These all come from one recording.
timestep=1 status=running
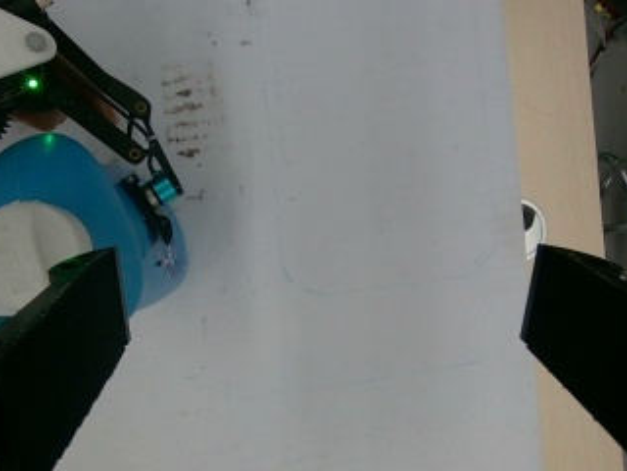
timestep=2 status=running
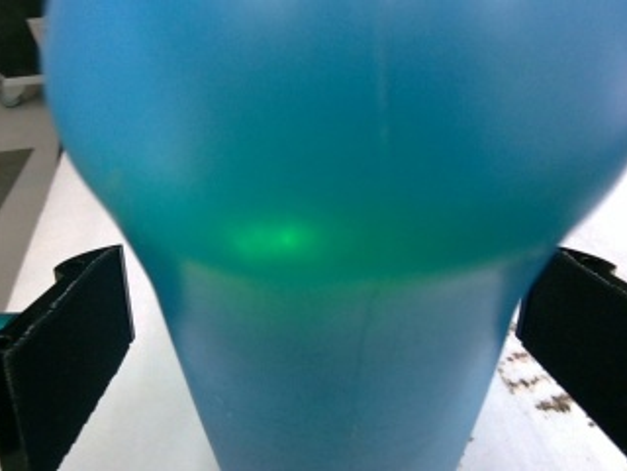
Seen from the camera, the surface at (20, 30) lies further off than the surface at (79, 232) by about 132.8 centimeters.
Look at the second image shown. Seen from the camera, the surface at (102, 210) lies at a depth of 26.4 centimeters.
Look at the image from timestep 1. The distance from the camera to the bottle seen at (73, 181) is 15.4 centimeters.
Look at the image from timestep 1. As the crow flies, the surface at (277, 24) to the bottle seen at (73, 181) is 23.3 centimeters.
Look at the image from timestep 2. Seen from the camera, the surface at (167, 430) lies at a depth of 16.5 centimeters.
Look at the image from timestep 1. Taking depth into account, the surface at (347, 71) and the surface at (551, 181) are 20.6 centimeters apart.
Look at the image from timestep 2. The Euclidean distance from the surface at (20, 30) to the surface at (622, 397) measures 210.2 centimeters.
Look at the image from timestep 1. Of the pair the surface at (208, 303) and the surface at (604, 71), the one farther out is the surface at (604, 71).
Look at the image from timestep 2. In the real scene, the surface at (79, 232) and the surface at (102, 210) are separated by 2.2 centimeters, point to point.
